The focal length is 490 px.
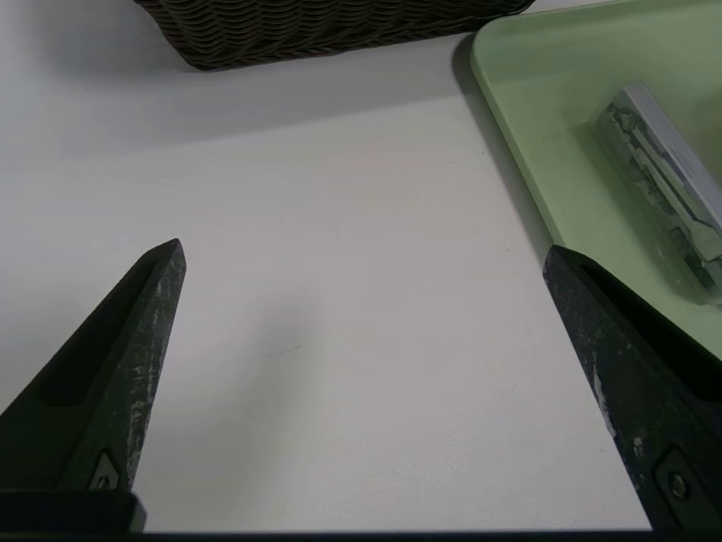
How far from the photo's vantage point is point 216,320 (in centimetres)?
23.0

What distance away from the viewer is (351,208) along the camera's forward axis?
0.264 meters

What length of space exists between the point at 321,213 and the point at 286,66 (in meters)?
0.107

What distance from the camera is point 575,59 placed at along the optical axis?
1.062 ft

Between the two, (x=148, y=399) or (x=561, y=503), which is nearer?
(x=148, y=399)

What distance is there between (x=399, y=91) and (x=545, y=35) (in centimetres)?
11.2

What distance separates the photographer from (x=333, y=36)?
291 millimetres

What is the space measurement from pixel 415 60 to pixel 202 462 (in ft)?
0.864

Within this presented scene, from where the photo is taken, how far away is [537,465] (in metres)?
0.222

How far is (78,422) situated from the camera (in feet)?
0.219

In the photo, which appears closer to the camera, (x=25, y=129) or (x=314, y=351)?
(x=314, y=351)

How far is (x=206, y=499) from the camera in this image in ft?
0.654

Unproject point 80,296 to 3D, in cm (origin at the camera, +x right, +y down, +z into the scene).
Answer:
(-13.8, 1.3, 22.7)

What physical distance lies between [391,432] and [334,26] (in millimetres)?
226

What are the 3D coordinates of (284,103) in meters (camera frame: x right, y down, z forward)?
(-0.046, -0.100, 0.287)

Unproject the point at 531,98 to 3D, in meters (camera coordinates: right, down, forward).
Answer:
(0.104, -0.106, 0.306)

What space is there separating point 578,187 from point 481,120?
0.226 feet

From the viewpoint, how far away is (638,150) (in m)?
0.274

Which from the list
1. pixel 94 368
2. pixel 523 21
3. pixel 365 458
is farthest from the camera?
pixel 523 21

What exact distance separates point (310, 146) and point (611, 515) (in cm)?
23.3

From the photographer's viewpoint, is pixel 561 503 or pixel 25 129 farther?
pixel 25 129

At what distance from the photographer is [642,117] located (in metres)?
0.266

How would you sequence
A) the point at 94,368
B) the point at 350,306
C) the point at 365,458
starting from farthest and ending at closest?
the point at 350,306
the point at 365,458
the point at 94,368
